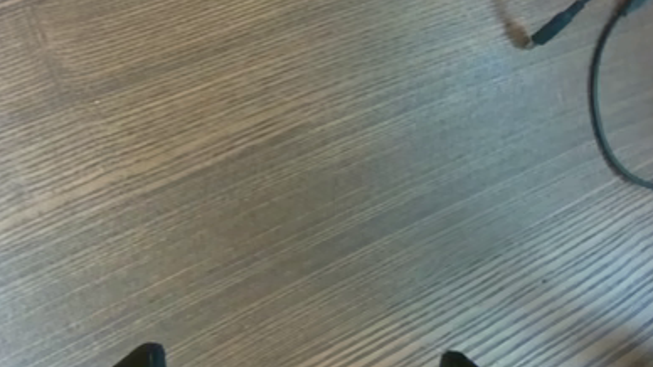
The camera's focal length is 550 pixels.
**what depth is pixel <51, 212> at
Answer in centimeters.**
26 cm

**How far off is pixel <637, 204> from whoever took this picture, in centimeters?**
41 cm

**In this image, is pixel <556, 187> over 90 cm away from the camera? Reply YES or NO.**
NO

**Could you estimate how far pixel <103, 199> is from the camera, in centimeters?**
27 cm

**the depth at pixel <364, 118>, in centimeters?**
32 cm

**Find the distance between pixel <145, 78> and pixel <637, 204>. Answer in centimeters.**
35 cm

